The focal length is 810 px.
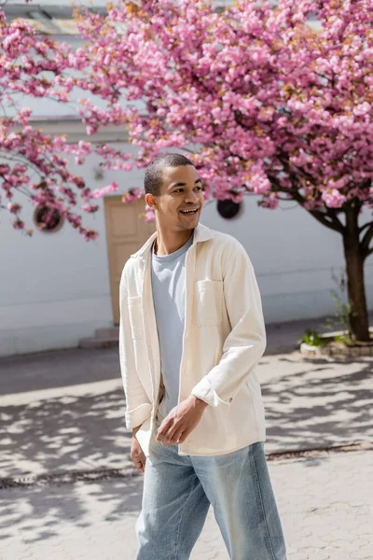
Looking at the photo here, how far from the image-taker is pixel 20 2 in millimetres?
14359

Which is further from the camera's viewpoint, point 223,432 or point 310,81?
point 310,81

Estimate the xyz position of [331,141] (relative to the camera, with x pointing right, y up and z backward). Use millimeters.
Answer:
(1878, 1794, -10555)

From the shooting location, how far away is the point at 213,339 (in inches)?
120

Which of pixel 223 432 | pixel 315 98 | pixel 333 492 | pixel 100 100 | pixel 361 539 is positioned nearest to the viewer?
pixel 223 432

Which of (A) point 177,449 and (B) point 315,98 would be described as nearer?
(A) point 177,449

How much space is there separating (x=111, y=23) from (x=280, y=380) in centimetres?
653

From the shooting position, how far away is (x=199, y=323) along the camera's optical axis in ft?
10.1

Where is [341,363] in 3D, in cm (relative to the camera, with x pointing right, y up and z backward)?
(216, -116, -1133)

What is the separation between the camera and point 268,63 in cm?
1061

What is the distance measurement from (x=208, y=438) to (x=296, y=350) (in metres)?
10.0

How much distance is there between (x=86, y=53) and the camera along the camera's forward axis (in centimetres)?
1170

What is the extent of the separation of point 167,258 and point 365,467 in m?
3.70

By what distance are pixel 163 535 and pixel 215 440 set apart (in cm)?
50

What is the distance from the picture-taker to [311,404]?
894 centimetres

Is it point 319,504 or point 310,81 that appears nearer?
point 319,504

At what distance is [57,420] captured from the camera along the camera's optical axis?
9.10m

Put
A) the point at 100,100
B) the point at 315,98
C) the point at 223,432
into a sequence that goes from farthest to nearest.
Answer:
1. the point at 100,100
2. the point at 315,98
3. the point at 223,432

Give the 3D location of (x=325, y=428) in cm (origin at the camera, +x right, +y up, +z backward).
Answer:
(133, -141, -775)

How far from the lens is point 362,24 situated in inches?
412

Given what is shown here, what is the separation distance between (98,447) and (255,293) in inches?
196

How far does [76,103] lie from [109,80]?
327cm

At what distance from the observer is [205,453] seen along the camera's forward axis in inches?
119
